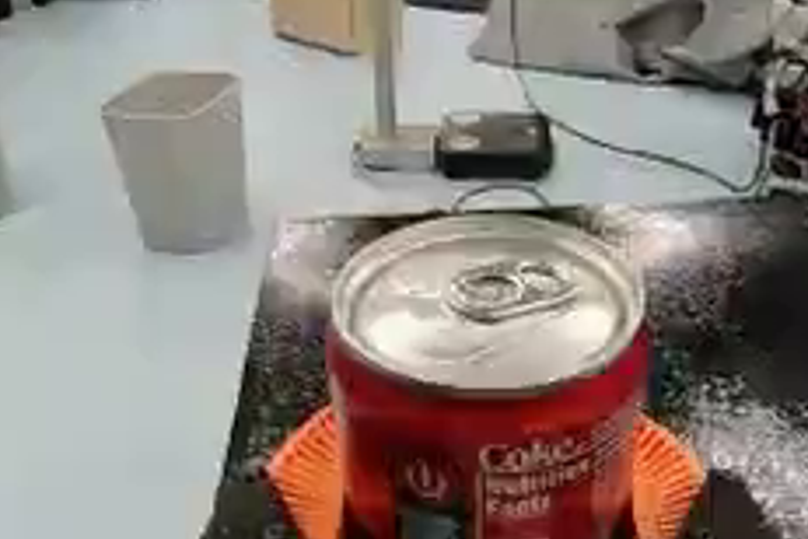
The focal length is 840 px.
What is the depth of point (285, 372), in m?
0.395
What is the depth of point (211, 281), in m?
1.971
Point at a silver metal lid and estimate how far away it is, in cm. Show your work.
Location: (445, 271)
Opposite edges: (334, 304), (641, 304)
Apparent size = 641 - 334 = 307 px
Physical size ≈ 5.5 cm
Distance = focal length * physical size / apparent size = 840 * 5.5 / 307 = 15.0 cm
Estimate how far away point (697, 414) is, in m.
0.366
